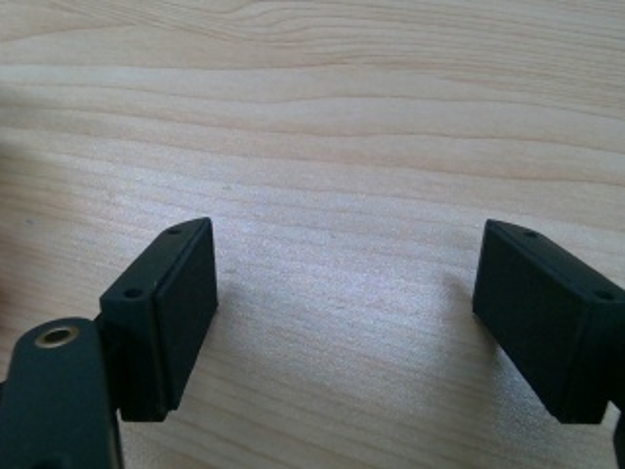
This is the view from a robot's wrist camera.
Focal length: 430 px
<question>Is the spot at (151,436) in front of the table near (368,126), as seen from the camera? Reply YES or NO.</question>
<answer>YES</answer>
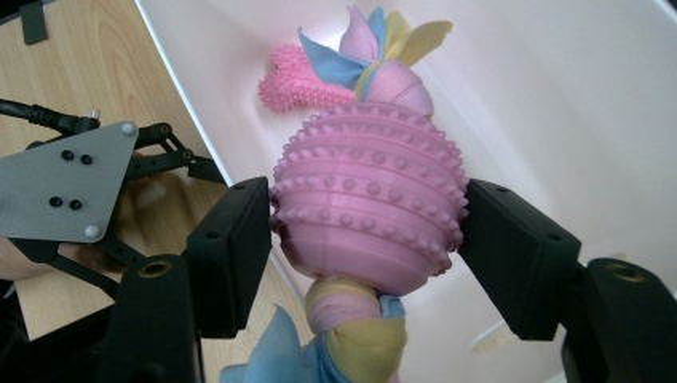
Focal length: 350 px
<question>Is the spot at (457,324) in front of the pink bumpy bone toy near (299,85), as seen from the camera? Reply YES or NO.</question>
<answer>YES</answer>
